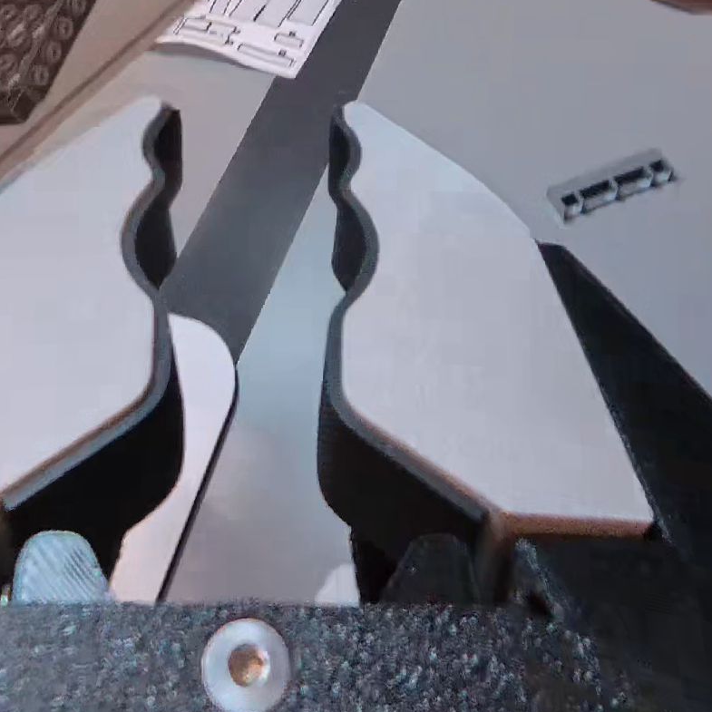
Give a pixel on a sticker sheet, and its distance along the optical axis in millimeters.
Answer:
(270, 5), 378 millimeters

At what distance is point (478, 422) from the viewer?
77mm

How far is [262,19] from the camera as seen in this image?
1.225 feet

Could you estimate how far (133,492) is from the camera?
0.075 m

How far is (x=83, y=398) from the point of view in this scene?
0.237ft

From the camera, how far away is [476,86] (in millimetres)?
343

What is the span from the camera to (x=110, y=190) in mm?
95

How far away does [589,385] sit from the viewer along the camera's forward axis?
8.2 cm

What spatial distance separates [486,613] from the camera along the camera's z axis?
0.198ft

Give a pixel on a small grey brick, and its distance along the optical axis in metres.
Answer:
(609, 185), 0.313 metres
